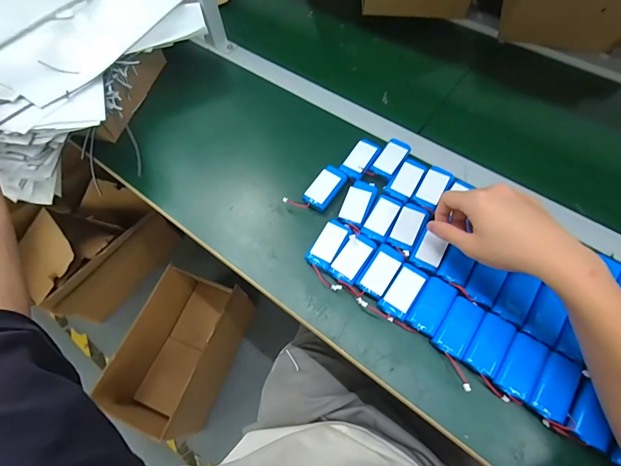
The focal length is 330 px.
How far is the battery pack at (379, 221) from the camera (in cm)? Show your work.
Edges: (392, 197), (370, 238)
True span ≈ 6.3 cm
Span in the image = √((392 - 370)² + (238 - 197)²) = 47 px
Distance = focal length · true span / span in the image = 330 · 6.3 / 47 = 44.2 cm
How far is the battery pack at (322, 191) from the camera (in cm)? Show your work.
Edges: (339, 169), (311, 206)
True span ≈ 6.8 cm
Span in the image = √((339 - 311)² + (206 - 169)²) = 46 px
Distance = focal length · true span / span in the image = 330 · 6.8 / 46 = 48.8 cm
